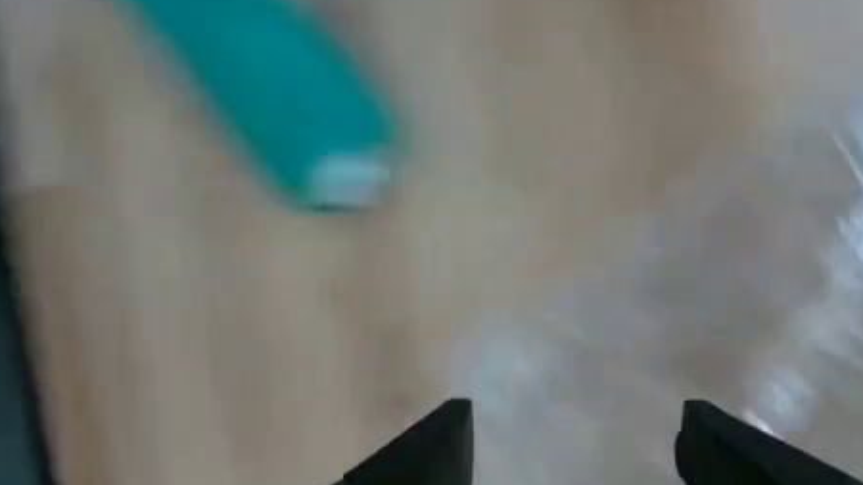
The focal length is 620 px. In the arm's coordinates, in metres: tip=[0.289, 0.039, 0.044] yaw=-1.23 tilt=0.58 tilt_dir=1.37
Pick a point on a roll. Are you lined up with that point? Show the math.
Roll: pixel (273, 77)
Going straight down, the gripper lands at: (673, 376)
Offset right in the image ≈ -0.114 m
Offset up in the image ≈ 0.084 m
Image right, in the arm's axes = (cos(yaw), sin(yaw)) = (cos(-1.23), sin(-1.23)) = (0.334, -0.942)
Image up, in the arm's axes = (-sin(yaw), cos(yaw)) = (0.942, 0.334)
Move = offset right * image right + offset up * image up = -0.114 * (0.334, -0.942) + 0.084 * (0.942, 0.334) = (0.041, 0.135) m
Goal = tip + move = (0.289, 0.039) + (0.041, 0.135) = (0.330, 0.174) m
Distance to move = sqrt(0.041^2 + 0.135^2) = 0.141 m
Lined up (within 0.02 m)? 0.141 >= 0.02, so no
